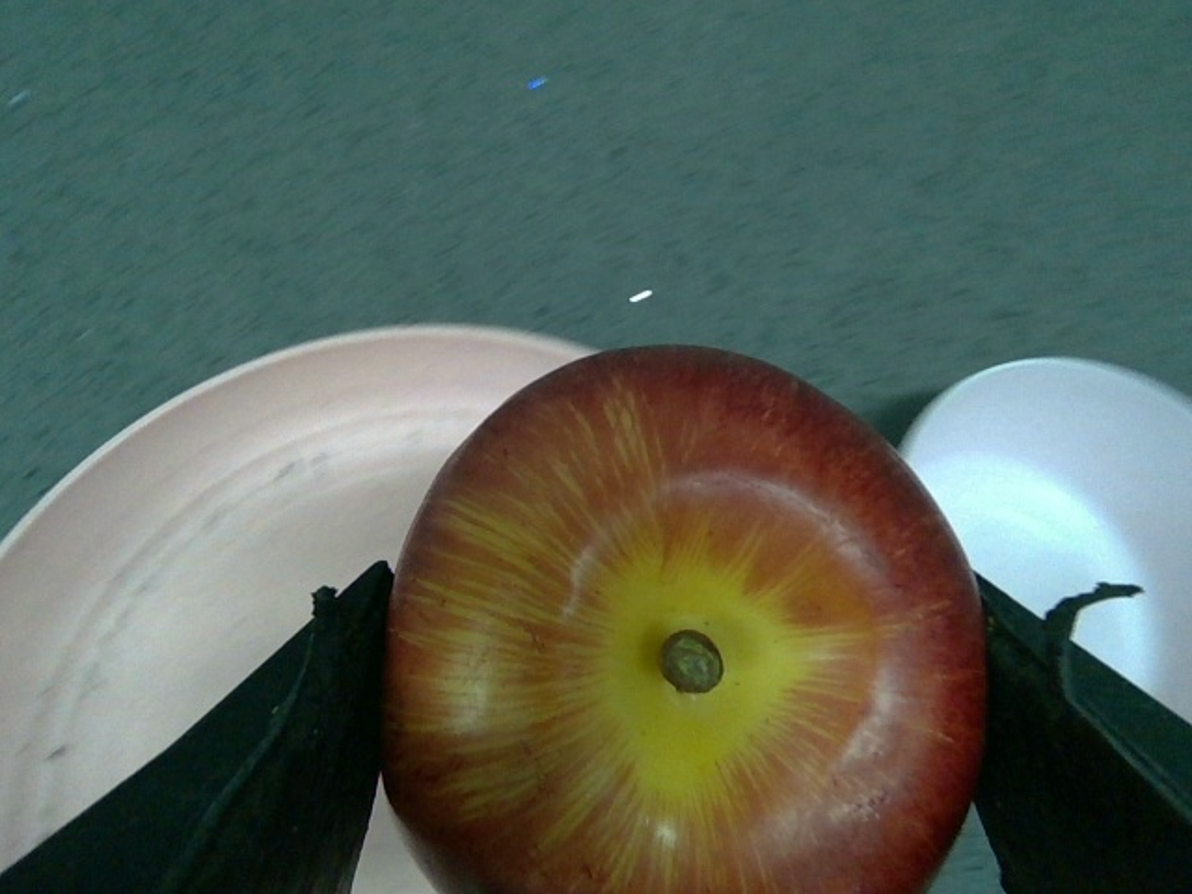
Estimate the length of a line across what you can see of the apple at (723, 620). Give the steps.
Physical size ≈ 6.6 cm
Edges: (388, 620), (982, 620)
Size in pixels = 982 - 388 = 594 px
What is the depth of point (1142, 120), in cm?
32.4
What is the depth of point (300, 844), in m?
0.070
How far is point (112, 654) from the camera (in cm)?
17.6
